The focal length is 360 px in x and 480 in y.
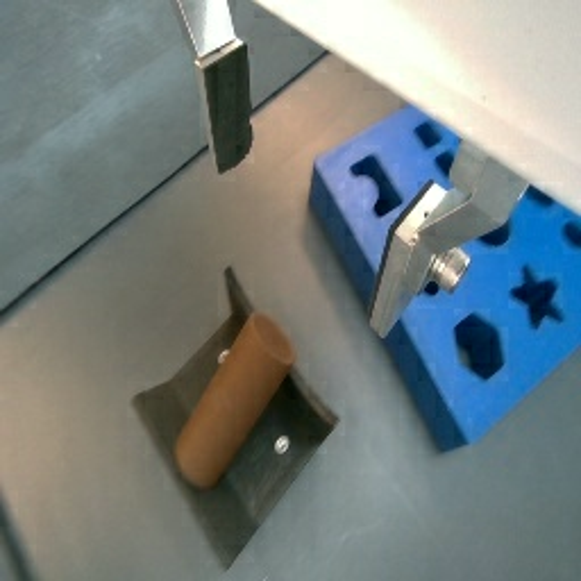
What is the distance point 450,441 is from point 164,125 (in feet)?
1.167

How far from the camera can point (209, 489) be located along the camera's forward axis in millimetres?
271

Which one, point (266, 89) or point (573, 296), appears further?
point (266, 89)

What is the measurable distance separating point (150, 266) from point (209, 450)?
0.166 meters

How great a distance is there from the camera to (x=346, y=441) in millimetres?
309

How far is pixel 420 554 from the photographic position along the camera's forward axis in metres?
0.284

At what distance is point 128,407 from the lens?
310 mm

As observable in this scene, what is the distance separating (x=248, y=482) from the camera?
0.947 feet

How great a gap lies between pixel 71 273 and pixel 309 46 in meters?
0.343

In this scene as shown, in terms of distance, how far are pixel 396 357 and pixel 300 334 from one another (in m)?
0.089

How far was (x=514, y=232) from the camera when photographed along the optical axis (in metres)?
0.326

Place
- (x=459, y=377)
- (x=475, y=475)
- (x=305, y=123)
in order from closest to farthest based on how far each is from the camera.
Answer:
(x=459, y=377) < (x=475, y=475) < (x=305, y=123)

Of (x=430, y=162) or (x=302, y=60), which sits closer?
(x=430, y=162)

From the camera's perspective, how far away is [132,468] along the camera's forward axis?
0.966ft

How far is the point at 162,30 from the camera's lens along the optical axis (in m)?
0.360

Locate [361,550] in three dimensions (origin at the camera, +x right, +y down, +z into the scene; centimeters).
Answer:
(6.3, 15.7, 28.3)

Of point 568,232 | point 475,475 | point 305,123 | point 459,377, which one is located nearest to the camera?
point 459,377

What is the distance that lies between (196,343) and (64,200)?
0.543 feet

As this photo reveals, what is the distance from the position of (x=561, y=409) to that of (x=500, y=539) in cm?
11.3

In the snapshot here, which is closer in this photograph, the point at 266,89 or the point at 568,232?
the point at 568,232

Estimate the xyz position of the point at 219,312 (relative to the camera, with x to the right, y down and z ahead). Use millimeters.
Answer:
(-63, 16, 342)

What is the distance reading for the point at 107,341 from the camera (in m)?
0.328

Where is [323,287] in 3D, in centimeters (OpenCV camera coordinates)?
(3.9, -0.3, 35.6)
